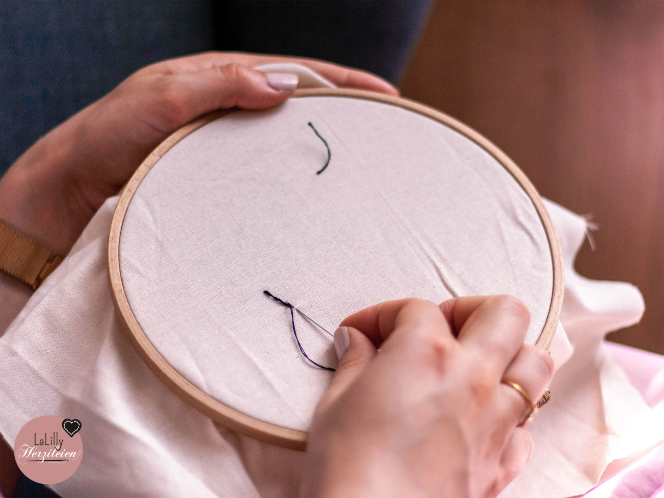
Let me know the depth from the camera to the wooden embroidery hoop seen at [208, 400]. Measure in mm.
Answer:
The wooden embroidery hoop seen at [208, 400] sits about 316 mm away.
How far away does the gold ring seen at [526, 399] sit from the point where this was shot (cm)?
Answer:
Maybe 29.7 cm.
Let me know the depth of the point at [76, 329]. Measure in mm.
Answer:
I'd estimate 352 mm.
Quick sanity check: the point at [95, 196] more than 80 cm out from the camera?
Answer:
nope
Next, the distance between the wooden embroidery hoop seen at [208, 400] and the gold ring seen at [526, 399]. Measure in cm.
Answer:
Straight line: 13.3 cm.
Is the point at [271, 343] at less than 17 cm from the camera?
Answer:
nope
